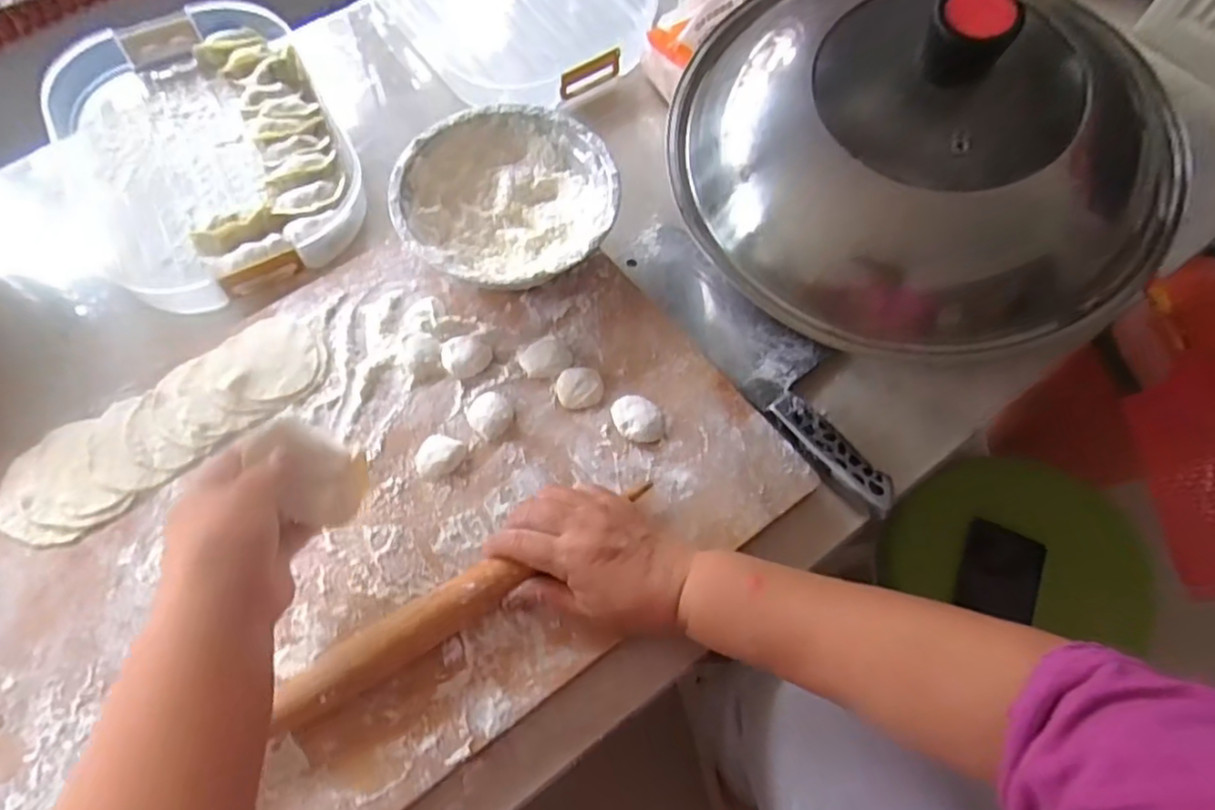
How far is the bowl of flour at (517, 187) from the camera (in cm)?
50.2
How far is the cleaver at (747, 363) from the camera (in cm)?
50.2
